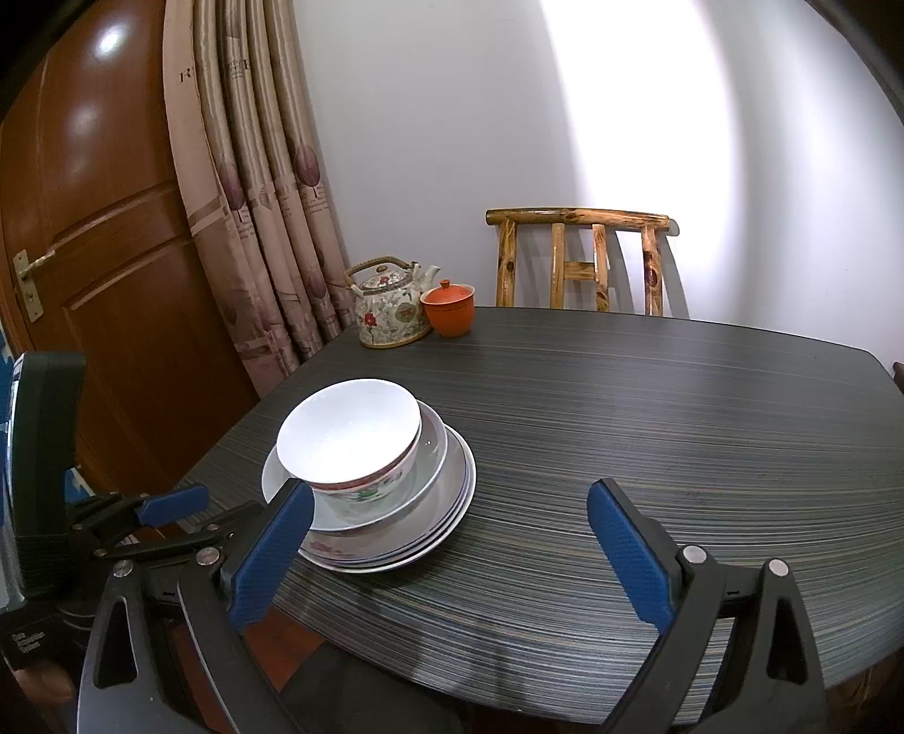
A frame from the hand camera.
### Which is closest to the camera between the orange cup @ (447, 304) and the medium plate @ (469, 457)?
medium plate

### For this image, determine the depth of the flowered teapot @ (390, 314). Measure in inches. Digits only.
21.4

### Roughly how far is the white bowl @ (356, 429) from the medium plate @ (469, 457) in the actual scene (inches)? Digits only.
3.6

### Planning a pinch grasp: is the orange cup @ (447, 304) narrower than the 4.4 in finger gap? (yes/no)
Yes

